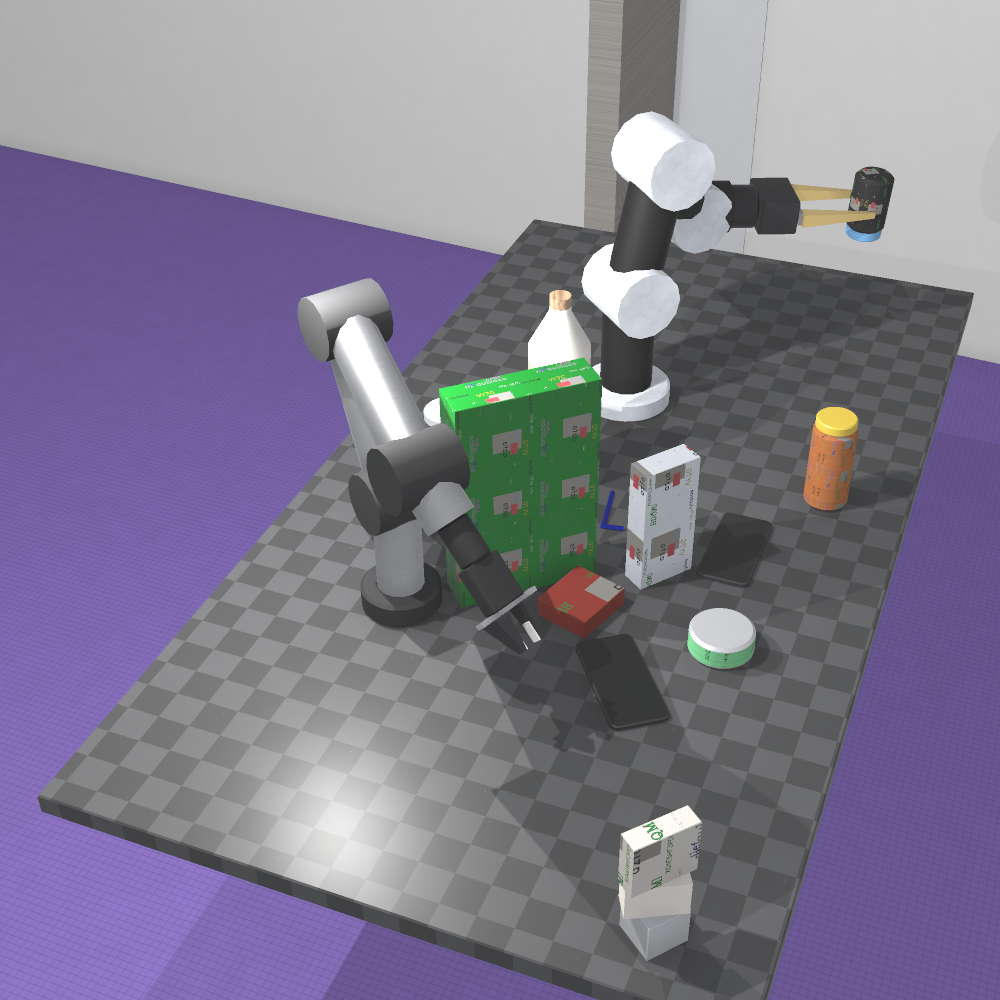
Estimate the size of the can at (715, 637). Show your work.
Actual size ≈ 8.4 cm
Edge pixels: (688, 634), (754, 642)
Size in the image = √((754 - 688)² + (642 - 634)²) = 66 px
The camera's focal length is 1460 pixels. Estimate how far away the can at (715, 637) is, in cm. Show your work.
Depth = focal length · actual size / size in the image = 1460 · 8.4 / 66 = 185.8 cm
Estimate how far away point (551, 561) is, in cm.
196.0
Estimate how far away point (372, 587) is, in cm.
192.9
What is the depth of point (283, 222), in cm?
483.2
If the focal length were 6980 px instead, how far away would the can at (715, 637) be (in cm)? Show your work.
Depth = focal length · actual size / size in the image = 6980 · 8.4 / 66 = 888.4 cm
